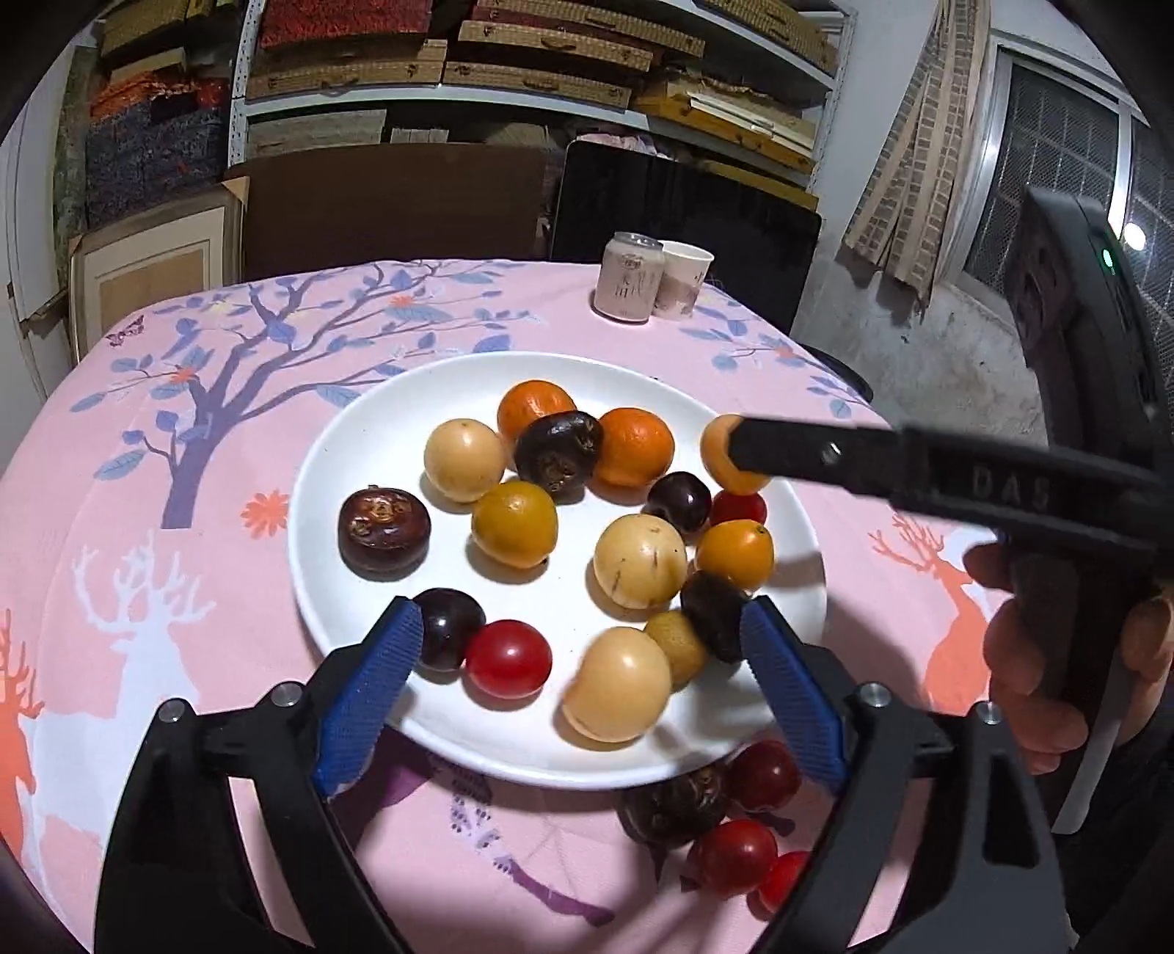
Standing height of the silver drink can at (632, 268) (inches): 3.2
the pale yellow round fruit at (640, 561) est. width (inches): 1.6
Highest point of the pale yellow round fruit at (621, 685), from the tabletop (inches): 1.9
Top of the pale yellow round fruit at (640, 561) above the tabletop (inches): 1.5
